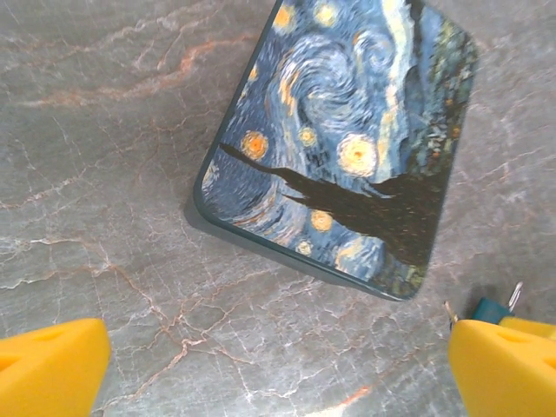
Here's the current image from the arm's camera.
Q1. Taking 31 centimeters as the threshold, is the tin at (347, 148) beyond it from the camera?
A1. no

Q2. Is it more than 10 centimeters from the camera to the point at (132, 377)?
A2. yes

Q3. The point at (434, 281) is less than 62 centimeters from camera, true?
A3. yes

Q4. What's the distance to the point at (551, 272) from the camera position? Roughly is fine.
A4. 32 centimeters

